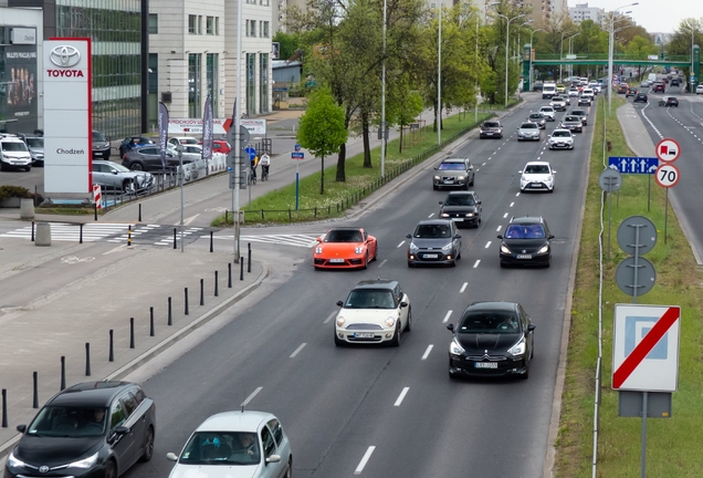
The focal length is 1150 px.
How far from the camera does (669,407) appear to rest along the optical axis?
12.4 meters

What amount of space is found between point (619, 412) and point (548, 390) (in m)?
9.89

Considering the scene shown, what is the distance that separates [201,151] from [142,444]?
51.5 meters

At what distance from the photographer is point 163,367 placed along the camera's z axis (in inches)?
969

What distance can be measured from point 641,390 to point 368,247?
25.2 m

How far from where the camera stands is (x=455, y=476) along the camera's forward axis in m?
17.0

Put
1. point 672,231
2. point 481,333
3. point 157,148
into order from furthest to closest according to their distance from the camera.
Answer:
1. point 157,148
2. point 672,231
3. point 481,333

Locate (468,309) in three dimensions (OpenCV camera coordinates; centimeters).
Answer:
(248, 149, 2444)

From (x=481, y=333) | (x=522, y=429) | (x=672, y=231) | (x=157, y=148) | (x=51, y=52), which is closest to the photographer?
(x=522, y=429)

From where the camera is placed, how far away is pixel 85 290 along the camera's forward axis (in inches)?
1299

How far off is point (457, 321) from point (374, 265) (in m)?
9.17

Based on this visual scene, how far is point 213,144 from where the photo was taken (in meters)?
73.1

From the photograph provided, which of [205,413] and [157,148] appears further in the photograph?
[157,148]

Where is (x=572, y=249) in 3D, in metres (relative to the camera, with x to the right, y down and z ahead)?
(7.65, 0.36, 39.97)

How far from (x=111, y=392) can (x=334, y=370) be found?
7700 mm

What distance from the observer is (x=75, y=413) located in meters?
16.6

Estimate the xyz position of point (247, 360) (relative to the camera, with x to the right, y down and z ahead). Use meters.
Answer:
(-2.29, 2.65, 25.22)

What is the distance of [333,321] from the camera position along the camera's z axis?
29.2 metres

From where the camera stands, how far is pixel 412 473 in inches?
675

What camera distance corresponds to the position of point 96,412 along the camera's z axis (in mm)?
16594

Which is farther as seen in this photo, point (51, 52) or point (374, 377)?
point (51, 52)

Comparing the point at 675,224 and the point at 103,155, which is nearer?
the point at 675,224

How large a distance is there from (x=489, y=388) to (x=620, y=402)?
10124 millimetres
